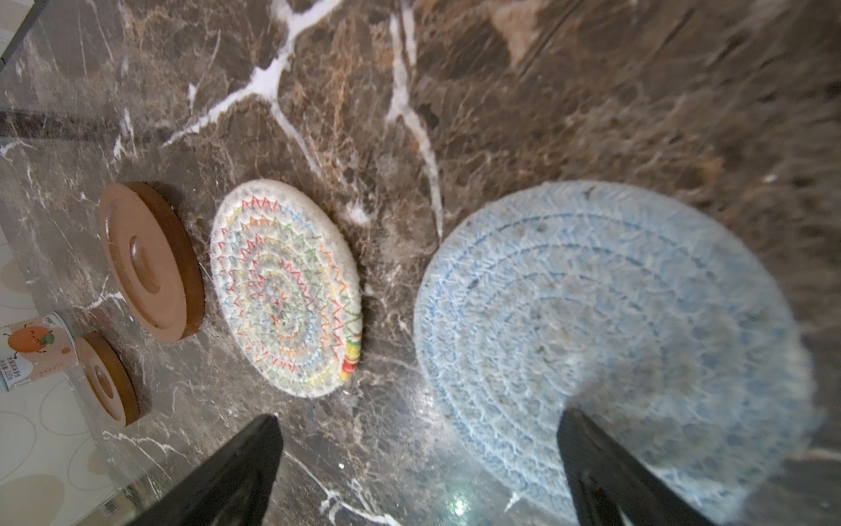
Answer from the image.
- the brown disc at [150, 254] lateral offset: 18.4 cm left
- fingertips to the whitish woven coaster at [281, 260]: 9.5 cm
- fingertips to the brown disc at [150, 254] along approach axis: 12.4 cm
